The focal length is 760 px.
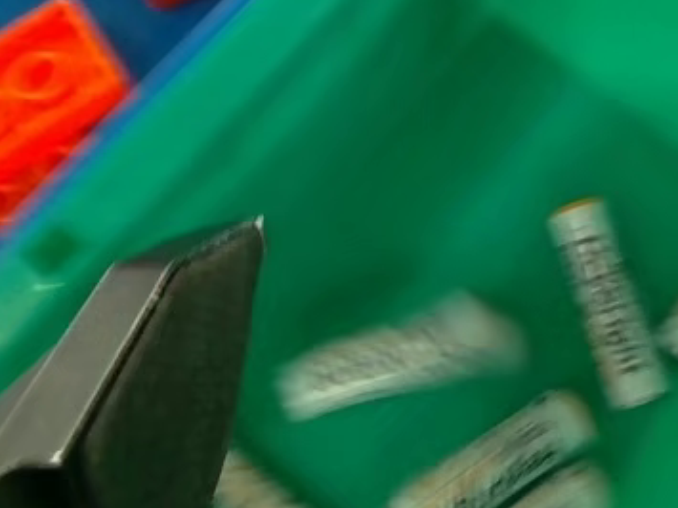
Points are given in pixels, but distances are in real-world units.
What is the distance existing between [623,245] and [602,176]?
19 millimetres

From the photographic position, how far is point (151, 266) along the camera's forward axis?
0.080 m

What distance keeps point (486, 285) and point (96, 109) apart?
102 millimetres

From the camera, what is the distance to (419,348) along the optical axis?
17.9cm

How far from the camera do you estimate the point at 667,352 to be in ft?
0.597

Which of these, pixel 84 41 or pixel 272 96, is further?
pixel 84 41

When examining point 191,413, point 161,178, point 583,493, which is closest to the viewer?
point 191,413

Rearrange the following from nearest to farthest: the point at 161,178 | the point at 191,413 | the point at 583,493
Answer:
the point at 191,413 < the point at 161,178 < the point at 583,493

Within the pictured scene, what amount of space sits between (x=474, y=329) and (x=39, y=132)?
110mm

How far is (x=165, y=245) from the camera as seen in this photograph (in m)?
0.090

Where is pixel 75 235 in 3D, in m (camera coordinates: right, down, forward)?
(-0.039, -0.003, 0.117)

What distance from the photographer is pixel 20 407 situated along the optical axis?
6.5 cm

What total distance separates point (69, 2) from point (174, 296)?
0.453 feet

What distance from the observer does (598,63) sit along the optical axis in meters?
0.189

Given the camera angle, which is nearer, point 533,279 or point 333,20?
point 333,20

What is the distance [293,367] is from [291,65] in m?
0.078

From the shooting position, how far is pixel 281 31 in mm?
124

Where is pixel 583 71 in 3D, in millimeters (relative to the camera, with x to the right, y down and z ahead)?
(66, -49, 195)

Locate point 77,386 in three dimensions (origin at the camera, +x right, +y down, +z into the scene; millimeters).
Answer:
(-21, 11, 65)

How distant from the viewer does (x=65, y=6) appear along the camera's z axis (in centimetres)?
18.6

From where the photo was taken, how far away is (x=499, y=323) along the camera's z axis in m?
0.183

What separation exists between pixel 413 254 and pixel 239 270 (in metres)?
0.098

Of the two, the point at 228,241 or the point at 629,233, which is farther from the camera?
the point at 629,233
